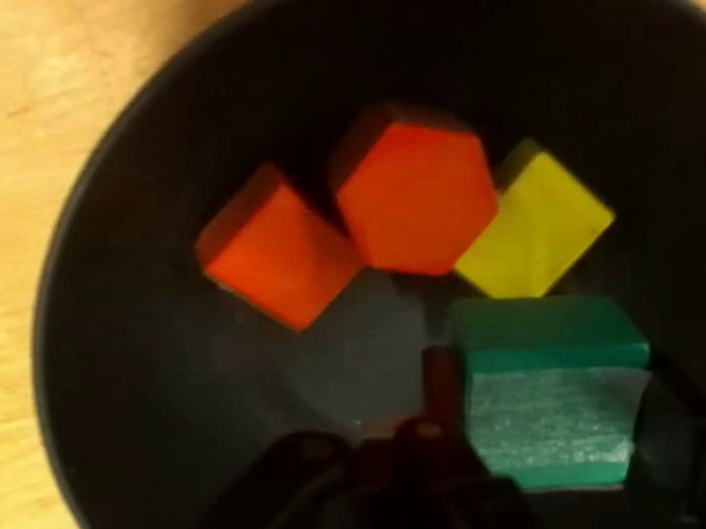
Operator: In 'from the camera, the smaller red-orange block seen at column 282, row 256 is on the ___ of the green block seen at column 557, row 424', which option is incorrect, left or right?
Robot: right
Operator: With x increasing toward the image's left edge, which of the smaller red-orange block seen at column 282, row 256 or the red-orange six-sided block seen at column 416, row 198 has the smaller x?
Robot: the red-orange six-sided block
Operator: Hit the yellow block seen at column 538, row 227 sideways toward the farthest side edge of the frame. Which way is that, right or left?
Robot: left
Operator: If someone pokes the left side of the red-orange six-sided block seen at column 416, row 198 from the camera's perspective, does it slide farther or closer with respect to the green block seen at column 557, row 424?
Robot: closer
